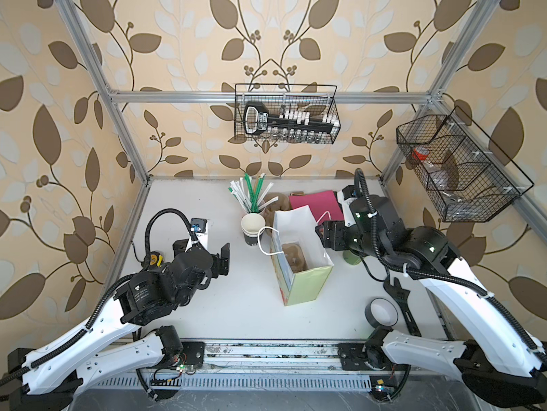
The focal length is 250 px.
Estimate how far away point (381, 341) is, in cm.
64.4
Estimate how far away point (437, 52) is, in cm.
82.5
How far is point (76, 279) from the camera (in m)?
0.80
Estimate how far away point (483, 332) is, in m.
0.39
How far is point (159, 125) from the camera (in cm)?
105.5
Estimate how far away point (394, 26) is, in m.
0.77
